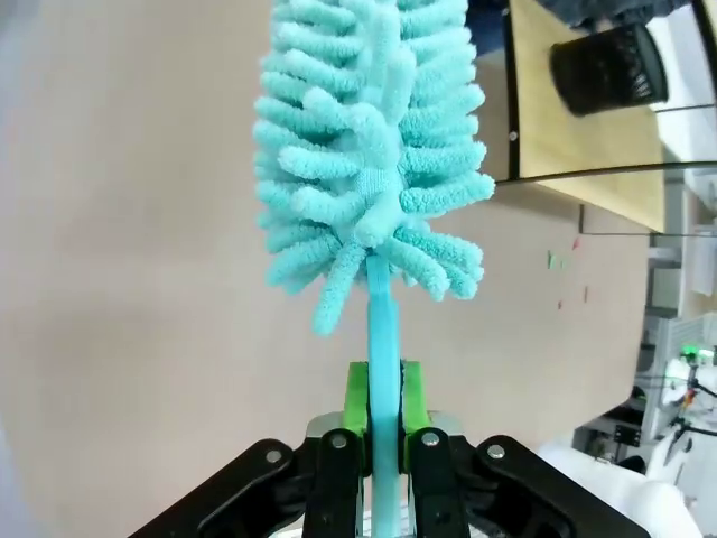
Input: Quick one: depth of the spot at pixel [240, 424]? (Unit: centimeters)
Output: 37.0 cm
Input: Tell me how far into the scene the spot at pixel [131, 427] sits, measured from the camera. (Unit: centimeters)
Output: 31.5 cm
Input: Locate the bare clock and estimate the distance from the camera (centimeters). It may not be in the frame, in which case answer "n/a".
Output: n/a
